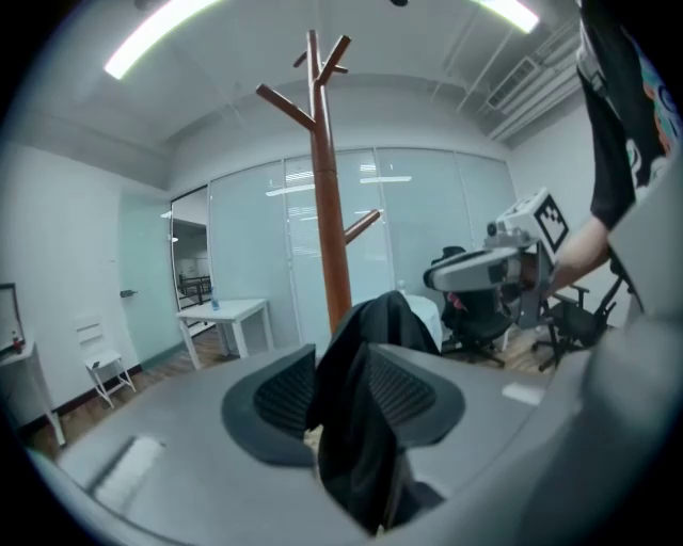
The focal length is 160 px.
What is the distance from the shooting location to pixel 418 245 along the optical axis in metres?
1.749

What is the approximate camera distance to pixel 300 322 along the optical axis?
178.9cm

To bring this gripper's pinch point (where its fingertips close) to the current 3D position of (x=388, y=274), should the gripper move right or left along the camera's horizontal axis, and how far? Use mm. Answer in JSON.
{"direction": "right", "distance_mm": 511}

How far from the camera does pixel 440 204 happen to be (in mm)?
1701

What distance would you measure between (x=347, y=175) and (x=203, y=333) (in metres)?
3.708

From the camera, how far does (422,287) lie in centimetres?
177.9

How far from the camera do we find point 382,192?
5.593ft

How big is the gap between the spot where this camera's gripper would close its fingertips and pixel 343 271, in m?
0.110

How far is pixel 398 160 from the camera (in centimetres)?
166.7

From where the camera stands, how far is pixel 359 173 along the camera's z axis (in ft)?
5.540

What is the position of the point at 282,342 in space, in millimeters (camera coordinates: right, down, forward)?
(-751, 892, 1806)

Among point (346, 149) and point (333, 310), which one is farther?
point (346, 149)

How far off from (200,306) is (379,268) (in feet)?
6.968

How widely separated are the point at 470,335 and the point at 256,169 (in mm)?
2866

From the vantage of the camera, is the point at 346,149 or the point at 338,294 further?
the point at 346,149

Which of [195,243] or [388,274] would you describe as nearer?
[388,274]

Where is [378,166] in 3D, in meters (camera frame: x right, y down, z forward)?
(0.413, -1.228, 1.680)

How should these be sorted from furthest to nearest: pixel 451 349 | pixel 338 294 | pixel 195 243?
pixel 195 243 > pixel 451 349 > pixel 338 294

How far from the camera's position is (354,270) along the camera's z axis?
177.5 cm

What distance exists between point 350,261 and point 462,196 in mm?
1690

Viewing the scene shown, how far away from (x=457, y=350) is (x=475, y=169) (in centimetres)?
241.3

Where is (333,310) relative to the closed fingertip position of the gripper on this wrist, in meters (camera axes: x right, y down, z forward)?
(-0.021, 0.000, 0.096)

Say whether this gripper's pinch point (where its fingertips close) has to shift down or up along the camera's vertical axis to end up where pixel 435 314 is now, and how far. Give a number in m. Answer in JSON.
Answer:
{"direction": "down", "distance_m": 0.244}

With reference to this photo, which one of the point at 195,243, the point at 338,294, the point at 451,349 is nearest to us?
the point at 338,294

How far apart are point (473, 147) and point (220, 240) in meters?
3.747

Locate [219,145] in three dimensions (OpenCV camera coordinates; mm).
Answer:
(-1795, -1816, 1614)

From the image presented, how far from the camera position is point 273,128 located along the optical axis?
1.605 m
